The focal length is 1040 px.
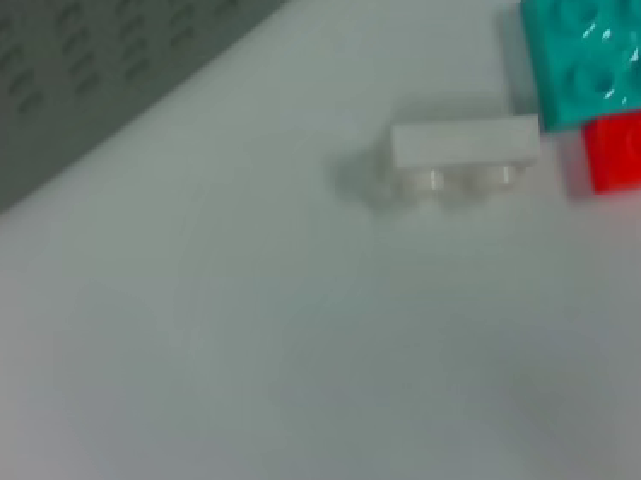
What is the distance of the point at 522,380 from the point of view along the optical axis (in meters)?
0.23

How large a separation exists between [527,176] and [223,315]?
0.245 ft

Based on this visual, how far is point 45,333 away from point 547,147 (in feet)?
0.39

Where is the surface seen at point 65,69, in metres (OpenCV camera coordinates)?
(-0.040, -0.027, 0.162)

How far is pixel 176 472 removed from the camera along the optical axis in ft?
0.70

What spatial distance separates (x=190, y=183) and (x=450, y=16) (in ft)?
0.23

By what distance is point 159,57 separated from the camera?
191mm

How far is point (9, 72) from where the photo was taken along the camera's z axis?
0.486ft

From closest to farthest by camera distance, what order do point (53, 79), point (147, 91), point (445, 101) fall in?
point (53, 79)
point (147, 91)
point (445, 101)

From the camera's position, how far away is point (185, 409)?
21.6cm

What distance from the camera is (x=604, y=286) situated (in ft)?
0.77

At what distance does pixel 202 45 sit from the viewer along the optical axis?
0.668 ft

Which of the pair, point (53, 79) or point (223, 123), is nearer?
point (53, 79)

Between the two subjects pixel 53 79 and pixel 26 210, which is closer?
pixel 53 79

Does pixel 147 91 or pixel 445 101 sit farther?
pixel 445 101

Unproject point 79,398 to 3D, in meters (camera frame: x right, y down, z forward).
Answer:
(-0.050, 0.033, 0.214)

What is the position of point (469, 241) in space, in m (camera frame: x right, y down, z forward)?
(0.033, 0.000, 0.231)

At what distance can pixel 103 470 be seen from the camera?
212 millimetres

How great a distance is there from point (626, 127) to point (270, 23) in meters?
0.08

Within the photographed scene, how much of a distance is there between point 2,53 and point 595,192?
0.14 meters

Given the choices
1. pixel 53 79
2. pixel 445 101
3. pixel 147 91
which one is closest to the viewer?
pixel 53 79

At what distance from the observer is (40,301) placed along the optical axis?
217mm
